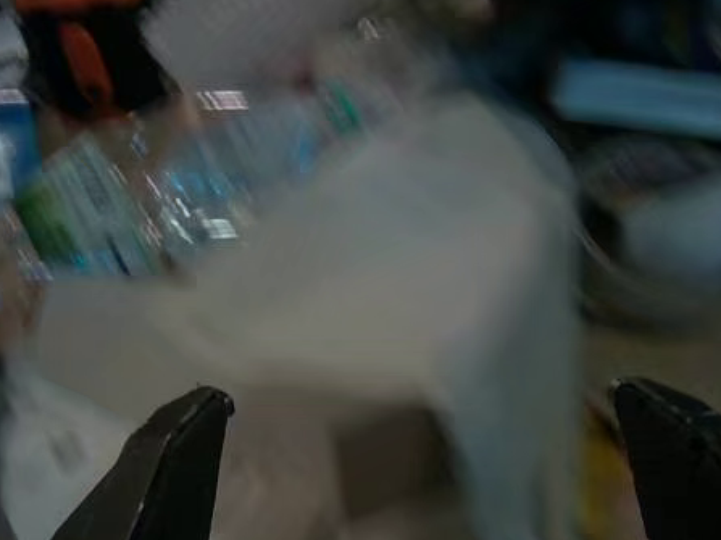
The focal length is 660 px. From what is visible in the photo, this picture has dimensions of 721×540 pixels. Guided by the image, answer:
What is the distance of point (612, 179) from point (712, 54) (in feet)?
0.253

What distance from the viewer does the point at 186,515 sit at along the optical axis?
8.6 centimetres

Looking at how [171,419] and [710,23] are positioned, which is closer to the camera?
[171,419]

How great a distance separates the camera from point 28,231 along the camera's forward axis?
0.306 meters

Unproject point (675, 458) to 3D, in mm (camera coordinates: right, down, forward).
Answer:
(42, 25, 88)

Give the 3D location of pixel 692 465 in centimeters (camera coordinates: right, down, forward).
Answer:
(4.2, 2.5, 8.3)

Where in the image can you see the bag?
(368, 268)

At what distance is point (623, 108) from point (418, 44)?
106 millimetres

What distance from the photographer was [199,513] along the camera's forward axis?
91mm

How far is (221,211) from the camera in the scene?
13.37 inches

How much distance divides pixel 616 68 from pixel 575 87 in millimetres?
20

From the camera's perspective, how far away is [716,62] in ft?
0.976

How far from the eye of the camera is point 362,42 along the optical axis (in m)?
0.364

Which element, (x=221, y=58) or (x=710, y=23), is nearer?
(x=710, y=23)

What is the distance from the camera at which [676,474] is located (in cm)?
8.7

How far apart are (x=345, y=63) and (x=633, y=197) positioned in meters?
0.169

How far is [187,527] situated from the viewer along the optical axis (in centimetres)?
8.6

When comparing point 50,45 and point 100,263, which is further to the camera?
point 50,45
